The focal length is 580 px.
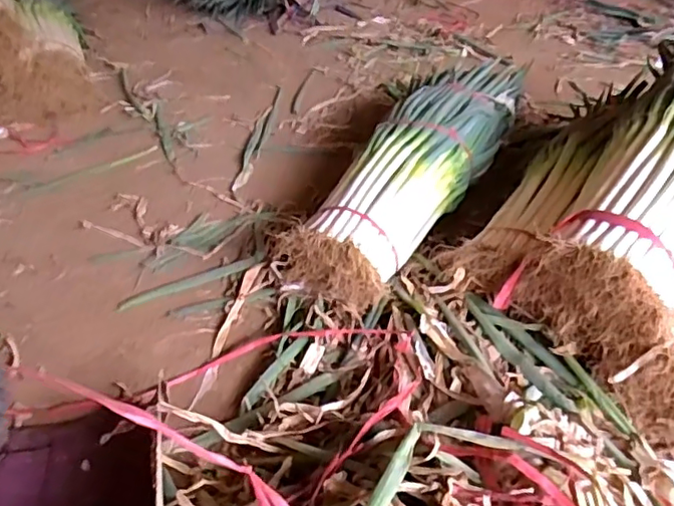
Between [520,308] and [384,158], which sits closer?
[520,308]

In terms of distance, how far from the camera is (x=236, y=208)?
1.410 m

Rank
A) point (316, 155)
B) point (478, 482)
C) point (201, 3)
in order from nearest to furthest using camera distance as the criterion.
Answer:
point (478, 482)
point (316, 155)
point (201, 3)

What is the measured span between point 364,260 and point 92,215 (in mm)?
703

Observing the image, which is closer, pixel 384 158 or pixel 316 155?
pixel 384 158

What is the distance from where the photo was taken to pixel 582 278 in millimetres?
933

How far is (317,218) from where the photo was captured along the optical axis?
1.145 metres

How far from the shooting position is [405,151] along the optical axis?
127.7 centimetres

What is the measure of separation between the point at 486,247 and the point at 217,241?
23.49 inches

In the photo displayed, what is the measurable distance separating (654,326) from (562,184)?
1.327 ft

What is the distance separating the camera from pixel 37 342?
107.8cm

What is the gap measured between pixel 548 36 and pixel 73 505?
8.015 feet

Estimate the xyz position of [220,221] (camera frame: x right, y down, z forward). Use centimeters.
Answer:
(-27.7, -7.5, 136.8)

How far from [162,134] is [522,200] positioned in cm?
102.1

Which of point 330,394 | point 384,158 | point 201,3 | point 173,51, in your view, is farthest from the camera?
point 201,3

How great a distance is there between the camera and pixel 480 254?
109.5cm

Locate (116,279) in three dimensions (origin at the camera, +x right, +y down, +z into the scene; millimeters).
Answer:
(-460, 56, 1205)

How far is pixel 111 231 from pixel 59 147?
408 millimetres

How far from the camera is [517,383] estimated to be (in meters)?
0.973

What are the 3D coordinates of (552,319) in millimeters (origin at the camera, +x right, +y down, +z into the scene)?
(379, 117, 1016)

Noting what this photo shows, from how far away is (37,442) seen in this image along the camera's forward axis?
0.913 metres

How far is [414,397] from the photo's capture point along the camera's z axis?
3.058 feet

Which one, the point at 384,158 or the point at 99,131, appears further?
the point at 99,131
